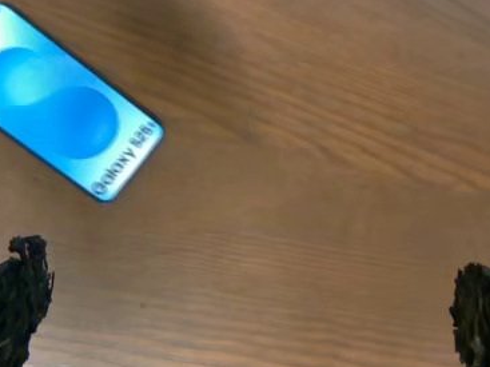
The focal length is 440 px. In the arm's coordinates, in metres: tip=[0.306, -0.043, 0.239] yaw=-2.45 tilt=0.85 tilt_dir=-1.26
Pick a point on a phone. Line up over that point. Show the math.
Phone: pixel (2, 66)
Where the gripper would land: (114, 274)
Error right in the picture ≈ -0.094 m
Error up in the picture ≈ 0.142 m
Picture right, in the arm's axes = (cos(yaw), sin(yaw)) = (cos(-2.45), sin(-2.45)) = (-0.770, -0.638)
Picture up, in the arm's axes = (-sin(yaw), cos(yaw)) = (0.638, -0.770)
Move = error right × picture right + error up × picture up = -0.094 × (-0.770, -0.638) + 0.142 × (0.638, -0.770) = (0.163, -0.049) m
Goal = tip + move = (0.306, -0.043) + (0.163, -0.049) = (0.469, -0.092) m
Length of the move = √(0.163² + (-0.049)²) = 0.170 m
Lined up before the move (within 0.02 m)? 0.170 ≥ 0.02, so no
